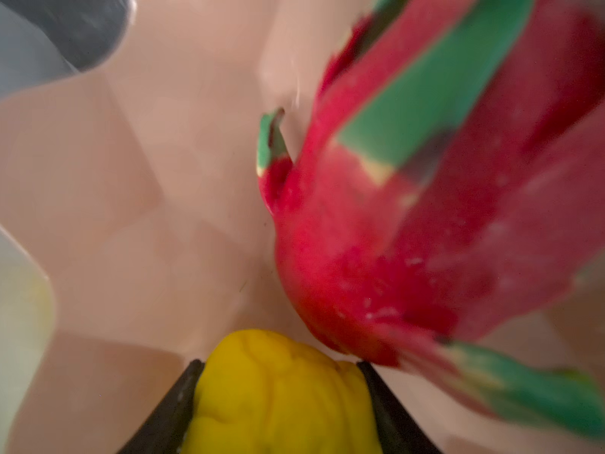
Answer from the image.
Input: For this image, determine the depth of point (x=252, y=428).
[A] 65 millimeters [B] 30 millimeters
Output: A
Input: Give the 3D distance separating point (x=277, y=424) and point (x=185, y=208).
[A] 75 millimeters [B] 731 millimeters [C] 160 millimeters [D] 342 millimeters
Output: A
Input: depth from camera for point (x=200, y=370)
[A] 139 millimeters [B] 28 millimeters [C] 48 millimeters [D] 81 millimeters
Output: D
